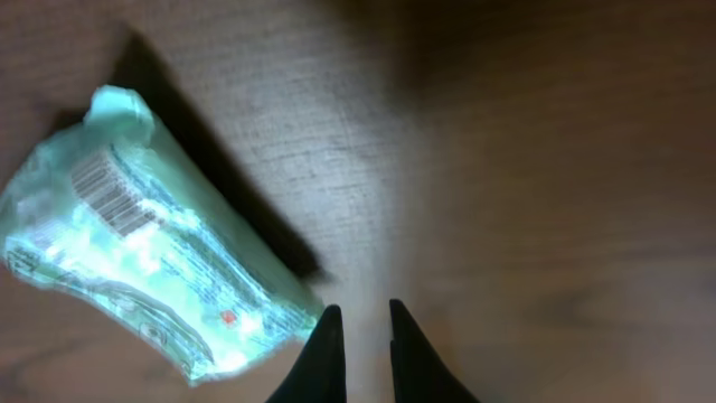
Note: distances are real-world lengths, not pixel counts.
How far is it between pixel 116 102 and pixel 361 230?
9.5 centimetres

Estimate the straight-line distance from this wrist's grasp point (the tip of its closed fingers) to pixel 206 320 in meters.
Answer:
0.058

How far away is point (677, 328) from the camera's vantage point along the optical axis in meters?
0.199

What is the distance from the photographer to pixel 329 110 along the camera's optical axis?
0.118 m

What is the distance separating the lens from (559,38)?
0.345ft

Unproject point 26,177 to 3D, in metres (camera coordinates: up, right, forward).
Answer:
(0.007, -0.095, 0.104)

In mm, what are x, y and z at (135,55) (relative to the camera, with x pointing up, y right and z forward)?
(42, -64, 106)

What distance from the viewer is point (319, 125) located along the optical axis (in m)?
0.121

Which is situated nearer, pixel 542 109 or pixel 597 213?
pixel 542 109

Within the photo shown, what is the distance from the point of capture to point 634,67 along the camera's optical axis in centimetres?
11.1

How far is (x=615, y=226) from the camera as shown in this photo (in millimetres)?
152

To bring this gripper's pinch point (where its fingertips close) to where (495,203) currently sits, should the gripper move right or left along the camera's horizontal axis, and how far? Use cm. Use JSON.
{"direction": "right", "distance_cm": 5.5}

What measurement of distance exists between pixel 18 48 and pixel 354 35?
0.097m

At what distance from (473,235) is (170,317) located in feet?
0.392

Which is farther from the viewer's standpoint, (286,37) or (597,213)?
(597,213)

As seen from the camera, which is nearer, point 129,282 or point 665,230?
point 129,282

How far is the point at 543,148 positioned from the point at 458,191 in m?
0.033

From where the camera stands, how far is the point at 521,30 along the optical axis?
0.340ft

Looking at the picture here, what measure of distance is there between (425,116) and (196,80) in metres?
0.073

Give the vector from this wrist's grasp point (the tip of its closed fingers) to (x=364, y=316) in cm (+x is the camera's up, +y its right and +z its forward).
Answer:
(-2.5, 0.5, 9.2)

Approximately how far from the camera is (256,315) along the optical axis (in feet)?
0.408

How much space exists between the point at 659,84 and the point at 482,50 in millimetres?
60

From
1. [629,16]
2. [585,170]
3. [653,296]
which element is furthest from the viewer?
[653,296]

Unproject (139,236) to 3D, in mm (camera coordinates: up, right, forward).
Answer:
(-11, -63, 105)

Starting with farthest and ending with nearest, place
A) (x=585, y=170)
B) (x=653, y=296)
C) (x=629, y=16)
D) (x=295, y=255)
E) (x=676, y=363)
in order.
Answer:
(x=676, y=363)
(x=653, y=296)
(x=295, y=255)
(x=585, y=170)
(x=629, y=16)

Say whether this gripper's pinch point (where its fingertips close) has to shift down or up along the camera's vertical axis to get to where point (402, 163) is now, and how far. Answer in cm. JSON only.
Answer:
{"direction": "up", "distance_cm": 4.8}

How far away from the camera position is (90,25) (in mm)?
101
